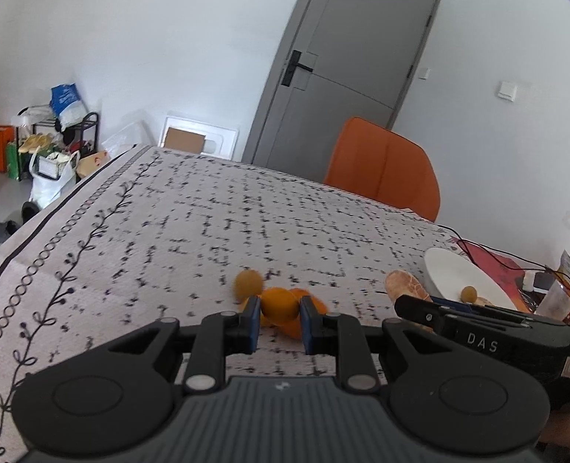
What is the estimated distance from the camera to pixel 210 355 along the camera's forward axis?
7.1 centimetres

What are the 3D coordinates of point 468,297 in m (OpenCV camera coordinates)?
(0.263, 0.093, 0.322)

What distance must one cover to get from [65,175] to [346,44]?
1789 millimetres

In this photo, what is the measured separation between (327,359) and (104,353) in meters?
0.17

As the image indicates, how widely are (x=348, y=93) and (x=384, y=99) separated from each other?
0.866 feet

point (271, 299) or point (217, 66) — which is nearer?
point (271, 299)

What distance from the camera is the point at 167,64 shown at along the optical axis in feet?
4.27

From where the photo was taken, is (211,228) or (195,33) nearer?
(211,228)

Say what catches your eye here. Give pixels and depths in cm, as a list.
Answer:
- small orange fruit (279, 305): 13.9 cm

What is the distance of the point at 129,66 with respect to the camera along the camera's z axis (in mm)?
1252

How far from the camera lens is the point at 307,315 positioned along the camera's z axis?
11.5 cm

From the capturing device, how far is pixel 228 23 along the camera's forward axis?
1.23m

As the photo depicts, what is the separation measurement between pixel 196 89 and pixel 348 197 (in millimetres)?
1344

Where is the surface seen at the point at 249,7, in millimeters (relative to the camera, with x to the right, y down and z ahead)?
(-201, -1299, 1187)

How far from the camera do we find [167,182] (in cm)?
34.8

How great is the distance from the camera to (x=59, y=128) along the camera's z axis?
1185 millimetres

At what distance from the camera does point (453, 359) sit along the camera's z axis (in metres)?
0.06

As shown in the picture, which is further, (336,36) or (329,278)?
(336,36)
